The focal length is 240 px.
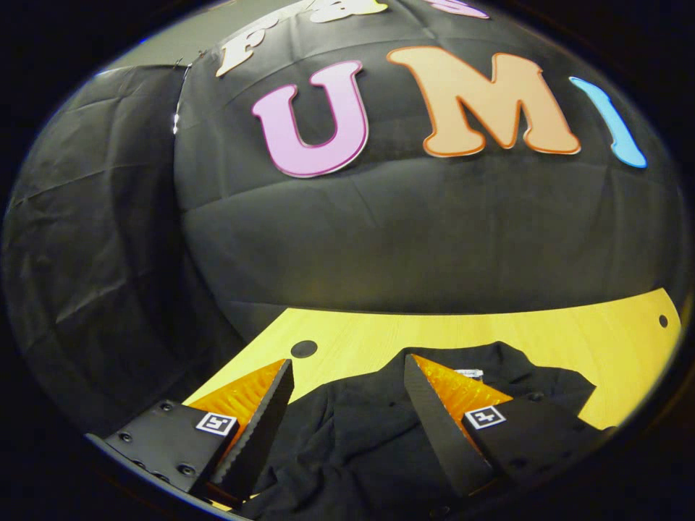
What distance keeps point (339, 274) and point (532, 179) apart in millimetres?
507

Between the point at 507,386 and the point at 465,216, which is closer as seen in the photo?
the point at 507,386

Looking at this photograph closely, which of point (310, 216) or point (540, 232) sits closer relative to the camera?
point (540, 232)

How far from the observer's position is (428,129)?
398 millimetres

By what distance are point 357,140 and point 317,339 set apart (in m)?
0.488

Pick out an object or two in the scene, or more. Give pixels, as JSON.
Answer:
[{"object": "small tag", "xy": [468, 373]}]

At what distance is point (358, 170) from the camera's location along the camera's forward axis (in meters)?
0.482

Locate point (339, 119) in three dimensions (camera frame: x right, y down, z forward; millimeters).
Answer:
(-16, -362, 452)

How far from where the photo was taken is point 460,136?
378 mm

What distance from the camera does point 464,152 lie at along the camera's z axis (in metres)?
0.386

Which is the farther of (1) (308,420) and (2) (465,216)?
(2) (465,216)

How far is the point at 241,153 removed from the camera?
56.4 cm

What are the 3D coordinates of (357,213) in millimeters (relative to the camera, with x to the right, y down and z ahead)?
(24, -117, 515)

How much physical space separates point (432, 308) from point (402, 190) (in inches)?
12.00

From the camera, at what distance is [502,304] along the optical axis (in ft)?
1.499

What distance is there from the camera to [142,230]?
21.72 inches

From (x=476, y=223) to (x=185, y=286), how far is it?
2.976ft

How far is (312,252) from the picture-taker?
1.921 feet
